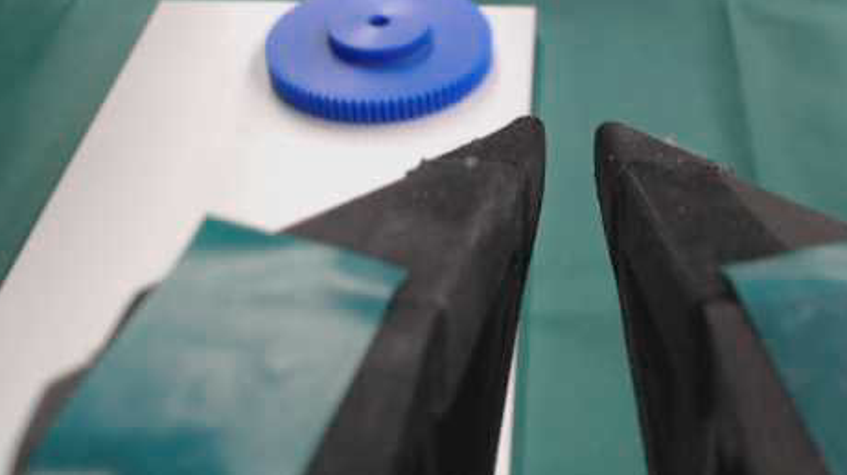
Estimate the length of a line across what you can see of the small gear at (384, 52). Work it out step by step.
Actual span: about 10.4 cm
Endpoints: (267, 52), (490, 52)
Apparent span = 490 - 267 = 223 px
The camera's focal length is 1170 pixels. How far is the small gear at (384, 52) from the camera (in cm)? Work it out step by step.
Depth = focal length * actual span / apparent span = 1170 * 10.4 / 223 = 54.6 cm
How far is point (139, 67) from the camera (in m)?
0.560
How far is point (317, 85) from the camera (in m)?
0.528
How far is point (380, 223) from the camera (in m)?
0.097
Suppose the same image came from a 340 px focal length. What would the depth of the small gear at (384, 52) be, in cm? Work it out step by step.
Depth = focal length * actual span / apparent span = 340 * 10.4 / 223 = 15.9 cm
